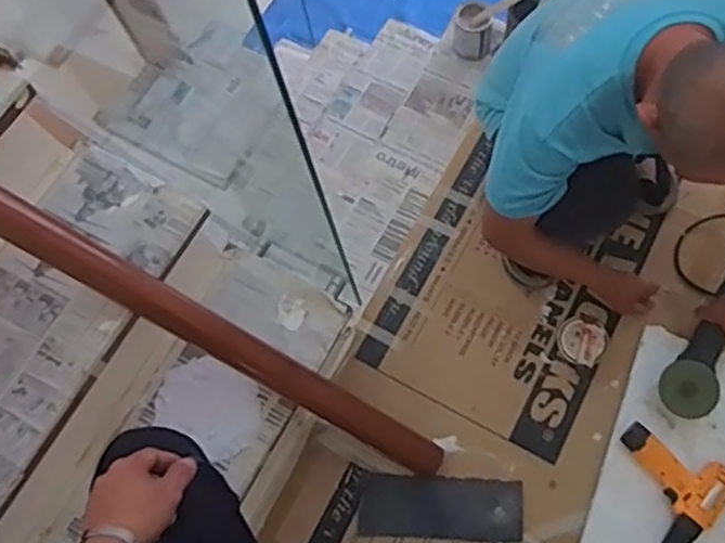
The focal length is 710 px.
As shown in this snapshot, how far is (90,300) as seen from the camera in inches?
45.24

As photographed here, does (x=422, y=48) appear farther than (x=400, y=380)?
Yes

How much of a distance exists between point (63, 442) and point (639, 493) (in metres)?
1.033

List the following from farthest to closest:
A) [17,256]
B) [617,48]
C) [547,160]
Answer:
[17,256]
[547,160]
[617,48]

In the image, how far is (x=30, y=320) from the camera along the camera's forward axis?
3.828 feet

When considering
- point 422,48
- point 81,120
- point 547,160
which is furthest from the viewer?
point 422,48

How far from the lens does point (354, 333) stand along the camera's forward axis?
1510mm

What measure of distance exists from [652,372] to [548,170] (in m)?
0.515

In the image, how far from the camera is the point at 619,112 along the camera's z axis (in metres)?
1.044

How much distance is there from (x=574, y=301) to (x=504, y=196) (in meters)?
0.415

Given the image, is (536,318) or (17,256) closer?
(17,256)

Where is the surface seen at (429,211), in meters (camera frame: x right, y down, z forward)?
(0.154, -0.136, 1.595)

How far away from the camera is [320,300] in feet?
4.345

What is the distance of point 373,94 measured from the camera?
223.0 centimetres

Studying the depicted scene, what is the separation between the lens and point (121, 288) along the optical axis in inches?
44.92

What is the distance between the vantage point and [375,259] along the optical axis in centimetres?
181.0

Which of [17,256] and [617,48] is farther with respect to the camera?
[17,256]

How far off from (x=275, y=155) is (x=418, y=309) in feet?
3.814

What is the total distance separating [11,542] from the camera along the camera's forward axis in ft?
4.003

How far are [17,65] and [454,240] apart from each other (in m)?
0.894

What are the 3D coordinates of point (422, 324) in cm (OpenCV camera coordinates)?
(12.9, 11.2, 150.5)

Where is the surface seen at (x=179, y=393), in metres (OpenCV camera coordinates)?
(-0.328, 0.219, 1.310)

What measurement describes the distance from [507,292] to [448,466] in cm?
37.8
